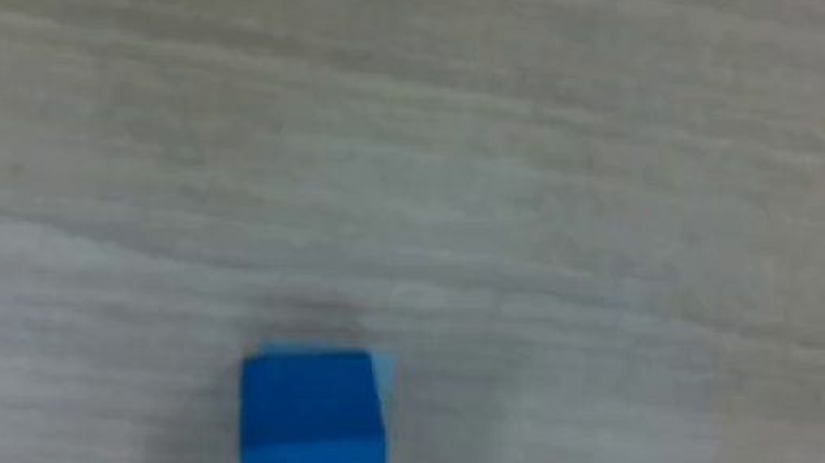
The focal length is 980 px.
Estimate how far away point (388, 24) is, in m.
0.165
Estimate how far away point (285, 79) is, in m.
0.167
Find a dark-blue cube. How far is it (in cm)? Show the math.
Pixel: (314, 439)
Opposite edges: (242, 454), (385, 449)
Size in pixels = √((385 - 242)² + (454 - 449)²) = 143 px
True size ≈ 2.4 cm
Depth = focal length · true size / size in pixels = 980 · 2.4 / 143 = 16.4 cm
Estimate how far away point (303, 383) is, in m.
0.182
